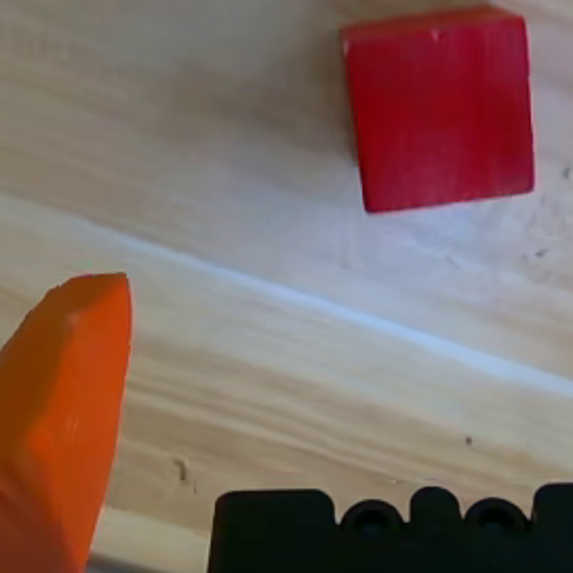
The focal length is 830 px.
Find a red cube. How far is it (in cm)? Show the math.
Position in the image: (439, 85)
Opposite edges: (354, 120), (529, 96)
Span in the image = √((529 - 354)² + (120 - 96)²) = 177 px
Physical span ≈ 3.9 cm
Depth = focal length · physical span / span in the image = 830 · 3.9 / 177 = 18.3 cm
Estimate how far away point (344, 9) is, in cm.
21.5
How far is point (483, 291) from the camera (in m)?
0.243
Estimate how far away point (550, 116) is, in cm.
22.6
